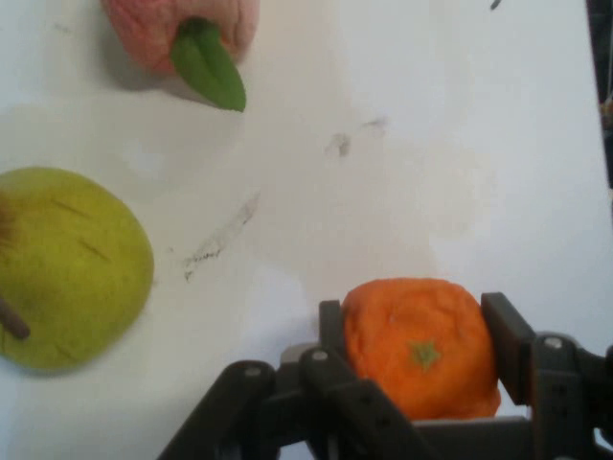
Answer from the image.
Prompt: How far away does the pear sit from the point where this was shot (mm)?
Response: 194

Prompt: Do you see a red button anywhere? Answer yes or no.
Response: no

